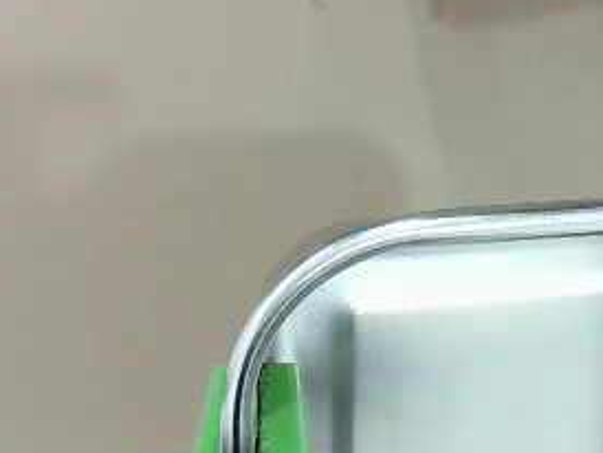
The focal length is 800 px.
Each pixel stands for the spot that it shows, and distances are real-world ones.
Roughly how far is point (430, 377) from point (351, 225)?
147 millimetres

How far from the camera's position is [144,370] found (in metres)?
0.350

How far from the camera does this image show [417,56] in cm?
34.7

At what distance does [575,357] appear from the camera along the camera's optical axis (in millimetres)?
217

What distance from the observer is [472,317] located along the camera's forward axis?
21.1 centimetres

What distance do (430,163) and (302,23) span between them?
0.084 m

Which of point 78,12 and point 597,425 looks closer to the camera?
point 597,425

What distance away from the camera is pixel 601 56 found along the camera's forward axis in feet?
1.162

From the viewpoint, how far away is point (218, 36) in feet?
1.109

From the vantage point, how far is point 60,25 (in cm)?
33.1

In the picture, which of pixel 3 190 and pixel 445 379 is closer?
pixel 445 379

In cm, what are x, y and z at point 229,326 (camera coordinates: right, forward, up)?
(-3.2, 35.2, -4.5)

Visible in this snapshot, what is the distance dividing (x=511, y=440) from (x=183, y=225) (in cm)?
18.0

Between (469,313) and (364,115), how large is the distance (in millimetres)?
156

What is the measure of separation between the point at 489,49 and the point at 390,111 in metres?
0.054

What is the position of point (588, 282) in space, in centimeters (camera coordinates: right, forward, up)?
(8.1, 21.4, -1.6)

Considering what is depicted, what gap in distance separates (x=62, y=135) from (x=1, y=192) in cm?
3.8

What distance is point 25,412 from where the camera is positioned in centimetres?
34.7

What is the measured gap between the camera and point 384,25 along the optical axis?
344 millimetres

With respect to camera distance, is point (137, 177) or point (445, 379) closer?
point (445, 379)

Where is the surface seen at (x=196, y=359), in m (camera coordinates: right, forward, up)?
(-0.047, 0.352, -0.060)
